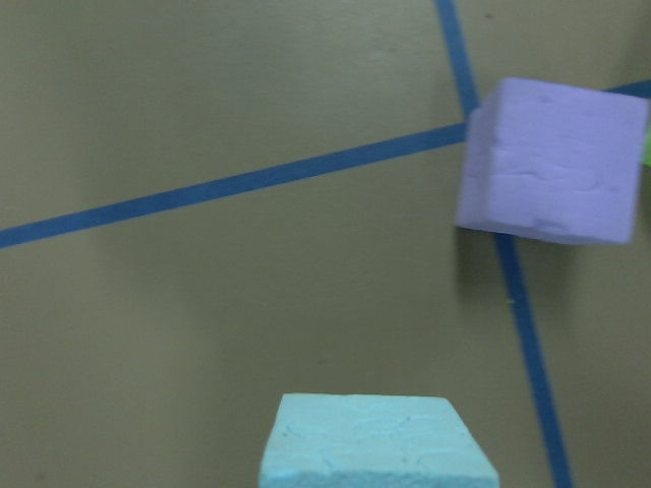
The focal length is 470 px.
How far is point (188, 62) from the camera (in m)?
0.260
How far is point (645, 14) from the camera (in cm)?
24.5
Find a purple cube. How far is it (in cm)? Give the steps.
Pixel: (554, 149)
Edge pixels: (467, 150), (638, 173)
Apparent size = √((638 - 467)² + (173 - 150)²) = 173 px
Actual size ≈ 7.3 cm
Distance from the camera = focal length × actual size / apparent size = 470 × 7.3 / 173 = 19.8 cm
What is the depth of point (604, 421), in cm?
24.3
